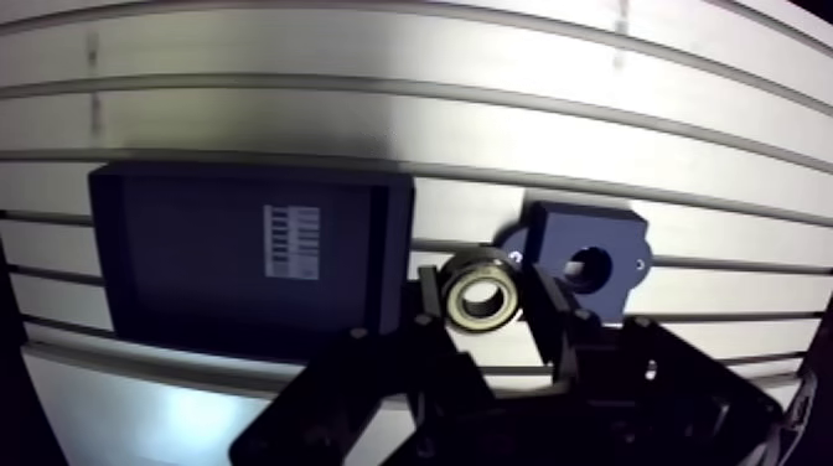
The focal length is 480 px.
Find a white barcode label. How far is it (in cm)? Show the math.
Pixel: (293, 221)
Endpoints: (265, 242), (319, 242)
Span in the image = 319 - 265 = 54 px
Real span ≈ 3.5 cm
Distance = focal length · real span / span in the image = 480 · 3.5 / 54 = 31.1 cm
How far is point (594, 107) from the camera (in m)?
0.28
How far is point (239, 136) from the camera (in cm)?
28.2
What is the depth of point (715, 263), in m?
0.33
